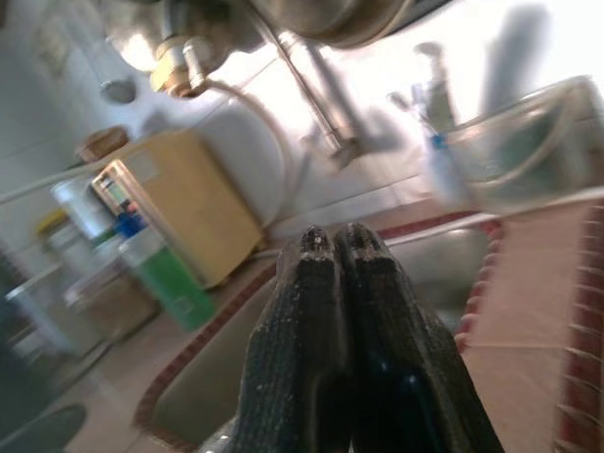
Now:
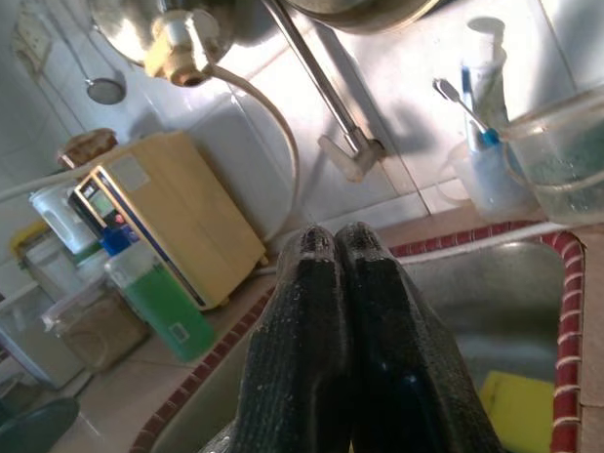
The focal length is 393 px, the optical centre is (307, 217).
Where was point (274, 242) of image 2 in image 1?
[270, 229]
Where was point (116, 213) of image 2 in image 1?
[128, 202]
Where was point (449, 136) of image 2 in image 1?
[412, 137]
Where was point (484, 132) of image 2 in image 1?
[434, 136]
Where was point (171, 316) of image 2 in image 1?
[176, 292]
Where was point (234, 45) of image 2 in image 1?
[231, 54]
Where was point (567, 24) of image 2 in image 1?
[504, 46]
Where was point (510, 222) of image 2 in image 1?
[459, 212]
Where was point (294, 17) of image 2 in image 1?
[280, 34]
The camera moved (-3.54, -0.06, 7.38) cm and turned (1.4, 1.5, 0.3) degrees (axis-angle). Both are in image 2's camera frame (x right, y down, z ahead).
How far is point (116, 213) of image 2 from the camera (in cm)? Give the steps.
Same point in image 1: (128, 202)
Lens distortion: small
Corrected for the turn = (128, 202) rotated by (-1.4, -1.5, -0.3) degrees = (115, 212)
Parallax in x = 115 - 116 = -1 px, too small to triangulate
Depth by eye ~ 59.5 cm
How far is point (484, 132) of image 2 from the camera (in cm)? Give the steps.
Same point in image 1: (434, 136)
Lens distortion: small
Corrected for the turn = (434, 136) rotated by (-1.4, -1.5, -0.3) degrees = (422, 146)
Parallax in x = 422 - 484 = -62 px
Pixels from centre = 422 - 307 = 115 px
Depth = (focal length * move right - pixels from centre * move ahead) / parallax = (393 * (-3.54) - 115 * 7.38) / (-62) = (-1391.22 - 848.7) / (-62) = -2239.92 / (-62) = 36.1 cm
